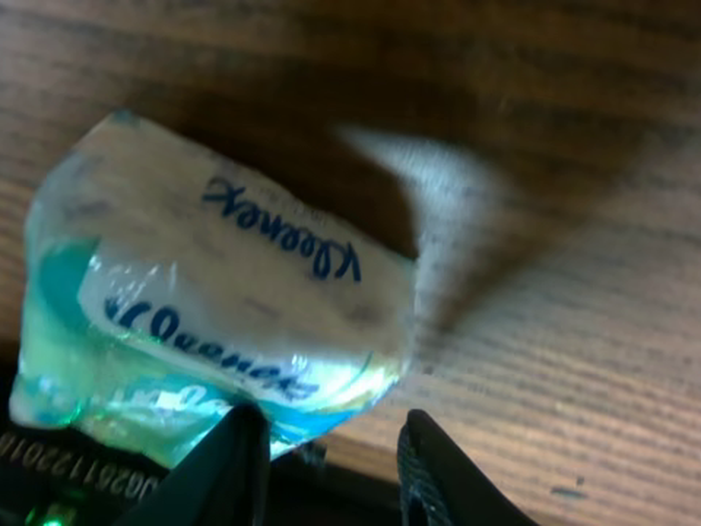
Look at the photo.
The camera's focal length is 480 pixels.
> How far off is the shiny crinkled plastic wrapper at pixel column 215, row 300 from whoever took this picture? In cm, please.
6.6 cm
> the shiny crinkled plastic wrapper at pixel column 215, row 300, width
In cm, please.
6.0 cm
